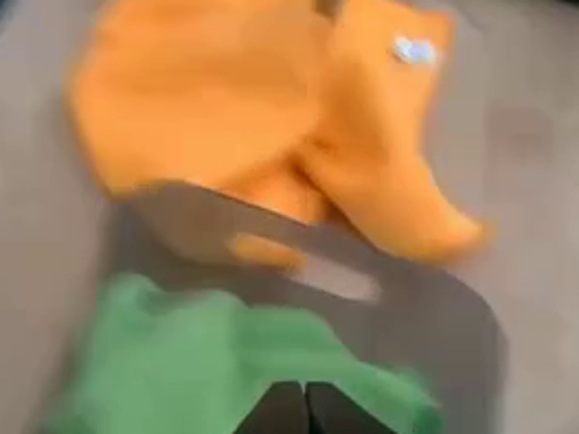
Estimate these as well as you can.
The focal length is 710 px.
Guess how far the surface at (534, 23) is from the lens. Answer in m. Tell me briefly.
Around 0.508 metres.
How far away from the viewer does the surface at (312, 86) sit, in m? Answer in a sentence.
It's roughly 0.341 metres from the lens.
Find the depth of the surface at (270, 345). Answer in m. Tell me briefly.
Maybe 0.235 metres.
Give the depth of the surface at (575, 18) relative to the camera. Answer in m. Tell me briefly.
0.522 metres.
